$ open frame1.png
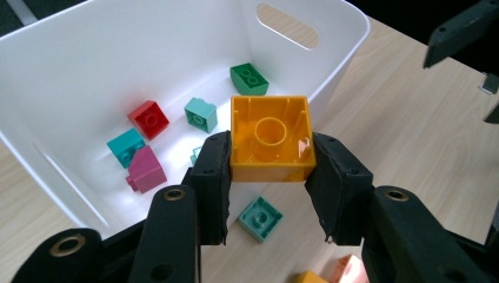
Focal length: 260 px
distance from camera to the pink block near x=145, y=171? approximately 242 mm
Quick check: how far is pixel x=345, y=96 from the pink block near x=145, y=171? approximately 286 mm
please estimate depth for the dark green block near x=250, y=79 approximately 334 mm
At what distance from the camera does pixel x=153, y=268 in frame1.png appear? approximately 46 mm
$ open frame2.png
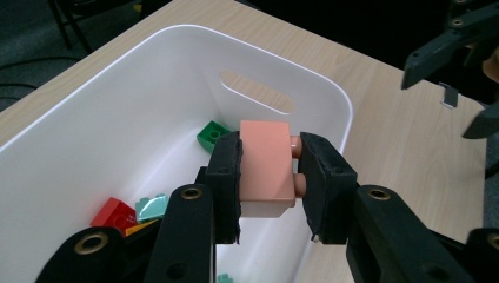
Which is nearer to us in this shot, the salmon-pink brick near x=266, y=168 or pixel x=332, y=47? the salmon-pink brick near x=266, y=168
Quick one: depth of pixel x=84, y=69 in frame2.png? approximately 392 mm
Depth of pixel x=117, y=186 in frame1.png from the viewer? approximately 263 mm
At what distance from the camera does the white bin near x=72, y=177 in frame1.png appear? approximately 205 mm
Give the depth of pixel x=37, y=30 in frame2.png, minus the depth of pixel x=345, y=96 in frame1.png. 981 mm
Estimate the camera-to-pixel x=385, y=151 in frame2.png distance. approximately 356 mm
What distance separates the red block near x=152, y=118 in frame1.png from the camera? approximately 290 mm
